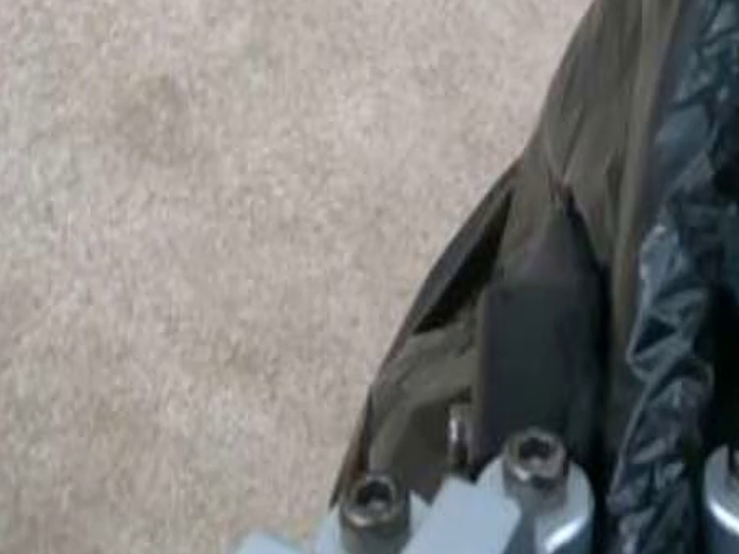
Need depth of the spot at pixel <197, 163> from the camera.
62 cm

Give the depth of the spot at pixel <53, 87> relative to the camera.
63 cm

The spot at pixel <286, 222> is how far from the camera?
61 cm

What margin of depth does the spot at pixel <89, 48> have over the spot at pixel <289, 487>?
13 cm

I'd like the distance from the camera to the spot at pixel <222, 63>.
67 cm

